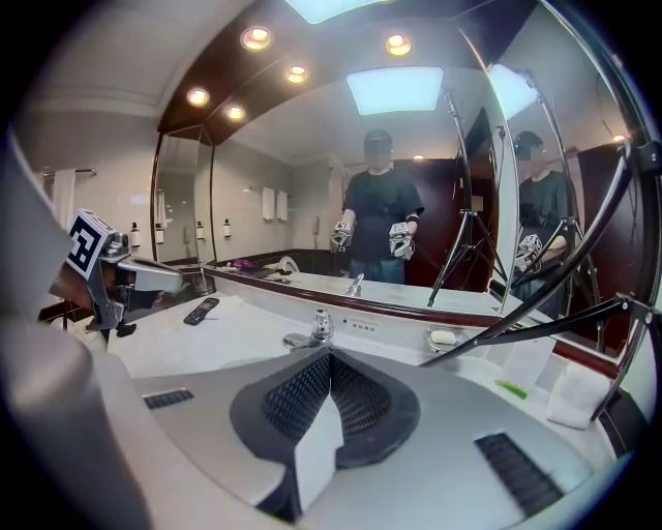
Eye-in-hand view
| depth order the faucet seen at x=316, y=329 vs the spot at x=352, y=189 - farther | the spot at x=352, y=189 |
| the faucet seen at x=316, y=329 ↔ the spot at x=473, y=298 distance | 0.80 m |
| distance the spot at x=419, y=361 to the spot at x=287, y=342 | 0.37 m |
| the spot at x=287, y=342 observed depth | 0.43 m |
